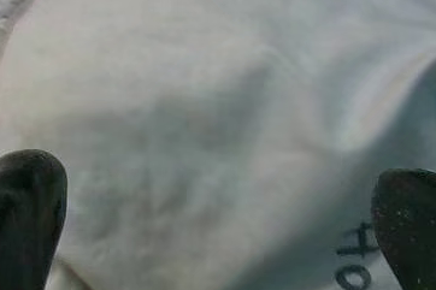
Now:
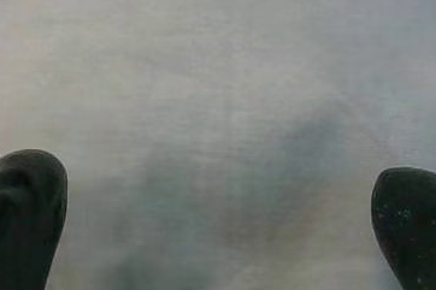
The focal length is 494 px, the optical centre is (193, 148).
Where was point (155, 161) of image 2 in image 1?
[163, 97]
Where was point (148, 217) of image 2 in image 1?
[158, 131]
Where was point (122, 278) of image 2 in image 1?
[142, 171]
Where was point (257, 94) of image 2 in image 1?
[225, 56]
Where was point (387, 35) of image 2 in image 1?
[308, 21]
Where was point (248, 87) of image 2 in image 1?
[220, 51]
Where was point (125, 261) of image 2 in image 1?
[144, 160]
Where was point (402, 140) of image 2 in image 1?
[312, 81]
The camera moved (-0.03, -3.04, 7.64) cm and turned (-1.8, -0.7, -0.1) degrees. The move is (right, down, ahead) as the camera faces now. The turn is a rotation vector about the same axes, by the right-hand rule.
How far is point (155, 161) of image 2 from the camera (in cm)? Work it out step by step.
Same point in image 1: (163, 97)
Lens distortion: small
With the camera's turn undone = (163, 97) rotated by (1.8, 0.7, 0.1) degrees = (169, 81)
Disparity in y = 81 - 161 = -80 px
Pixels from centre = 81 - 148 = -67 px
Depth = (focal length · move down - pixels from centre · move ahead) / disparity = (494 · (-3.04) - (-67) · 7.64) / (-80) = (-1501.76 - (-511.88)) / (-80) = -989.88 / (-80) = 12.4 cm
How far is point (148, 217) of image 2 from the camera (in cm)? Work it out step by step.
Same point in image 1: (158, 131)
Lens distortion: small
With the camera's turn undone = (158, 131) rotated by (1.8, 0.7, 0.1) degrees = (164, 115)
Disparity in y = 115 - 217 = -102 px
Pixels from centre = 115 - 148 = -33 px
Depth = (focal length · move down - pixels from centre · move ahead) / disparity = (494 · (-3.04) - (-33) · 7.64) / (-102) = (-1501.76 - (-252.12)) / (-102) = -1249.64 / (-102) = 12.3 cm
